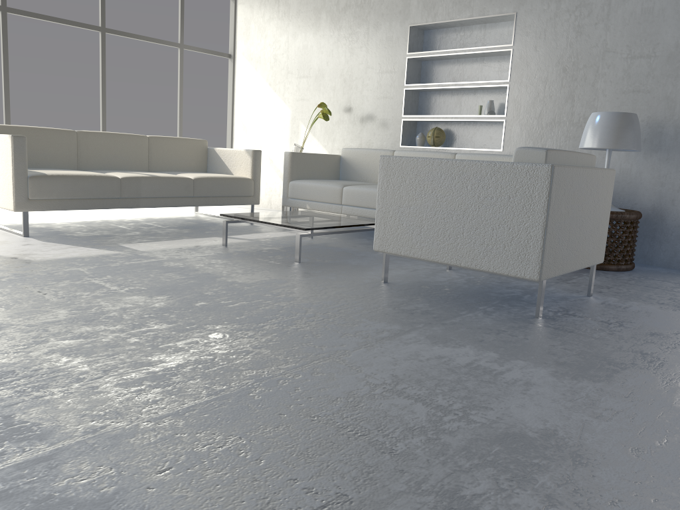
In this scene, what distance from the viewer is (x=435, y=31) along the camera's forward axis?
16.1 ft

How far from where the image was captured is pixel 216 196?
4.48 meters

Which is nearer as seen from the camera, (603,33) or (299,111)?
(603,33)

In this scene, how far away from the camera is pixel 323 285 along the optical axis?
2.65 metres

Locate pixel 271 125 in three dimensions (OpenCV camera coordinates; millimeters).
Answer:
(-702, -1319, 6012)

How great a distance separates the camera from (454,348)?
186cm

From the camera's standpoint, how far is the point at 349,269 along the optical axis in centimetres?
308

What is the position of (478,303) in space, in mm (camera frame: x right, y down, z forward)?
(586, 204, 2492)

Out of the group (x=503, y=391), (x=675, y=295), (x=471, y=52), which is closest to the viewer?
(x=503, y=391)

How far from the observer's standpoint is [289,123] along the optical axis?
5840mm

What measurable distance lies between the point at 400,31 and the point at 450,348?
3.72m

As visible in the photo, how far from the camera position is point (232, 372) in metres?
1.55

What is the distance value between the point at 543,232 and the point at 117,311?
156cm

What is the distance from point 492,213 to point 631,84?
2.16 metres

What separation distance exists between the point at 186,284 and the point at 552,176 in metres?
1.53

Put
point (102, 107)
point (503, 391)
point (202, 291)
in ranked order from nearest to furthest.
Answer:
point (503, 391) < point (202, 291) < point (102, 107)

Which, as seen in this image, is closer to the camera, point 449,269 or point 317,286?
point 317,286

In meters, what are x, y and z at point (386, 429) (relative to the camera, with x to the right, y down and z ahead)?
(0.10, 0.38, 1.27)

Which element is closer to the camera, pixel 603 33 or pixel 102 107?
pixel 603 33

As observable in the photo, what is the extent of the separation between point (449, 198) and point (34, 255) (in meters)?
2.05

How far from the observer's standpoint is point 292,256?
11.0 feet

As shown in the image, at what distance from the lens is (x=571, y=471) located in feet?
3.76

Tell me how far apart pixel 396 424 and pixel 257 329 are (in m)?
0.76
